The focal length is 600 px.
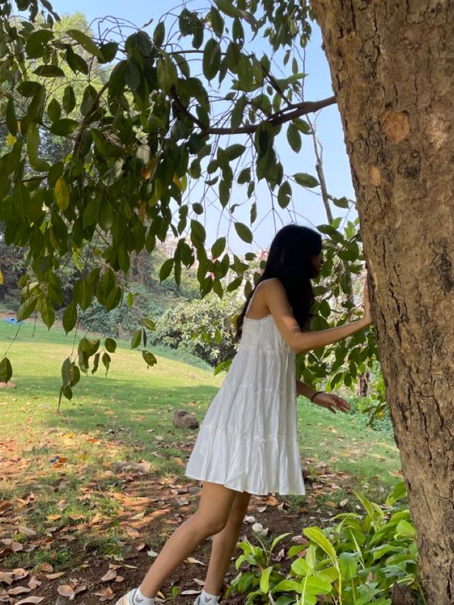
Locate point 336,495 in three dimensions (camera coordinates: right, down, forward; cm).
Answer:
(72, 126, 382)

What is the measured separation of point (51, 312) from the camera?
1878mm

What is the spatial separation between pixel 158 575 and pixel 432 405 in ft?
4.03

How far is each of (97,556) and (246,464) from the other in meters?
1.31

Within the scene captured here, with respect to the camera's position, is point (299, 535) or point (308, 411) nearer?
point (299, 535)

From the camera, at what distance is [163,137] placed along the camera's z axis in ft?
6.32

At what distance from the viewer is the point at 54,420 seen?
6.02 metres

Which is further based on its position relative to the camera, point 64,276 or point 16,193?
point 64,276

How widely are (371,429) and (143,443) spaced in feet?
9.03

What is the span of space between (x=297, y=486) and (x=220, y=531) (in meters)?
0.33

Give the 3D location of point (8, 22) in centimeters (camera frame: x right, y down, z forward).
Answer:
(-113, -145, 318)

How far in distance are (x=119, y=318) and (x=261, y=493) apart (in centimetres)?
1186

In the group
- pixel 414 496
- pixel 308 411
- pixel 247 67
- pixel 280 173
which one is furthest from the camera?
pixel 308 411

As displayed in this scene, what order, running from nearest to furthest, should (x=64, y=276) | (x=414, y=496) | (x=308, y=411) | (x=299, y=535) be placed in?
(x=414, y=496), (x=299, y=535), (x=308, y=411), (x=64, y=276)

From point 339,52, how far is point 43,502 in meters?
3.21

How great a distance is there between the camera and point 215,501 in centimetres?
199

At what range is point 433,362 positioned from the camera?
129 cm

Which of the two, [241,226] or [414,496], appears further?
[241,226]

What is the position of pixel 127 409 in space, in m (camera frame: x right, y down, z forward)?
(-1.13, 1.23, 6.77)

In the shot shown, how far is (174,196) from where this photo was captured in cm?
213

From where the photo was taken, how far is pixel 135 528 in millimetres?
3190

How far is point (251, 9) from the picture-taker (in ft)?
13.1

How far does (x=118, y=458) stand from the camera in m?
4.70
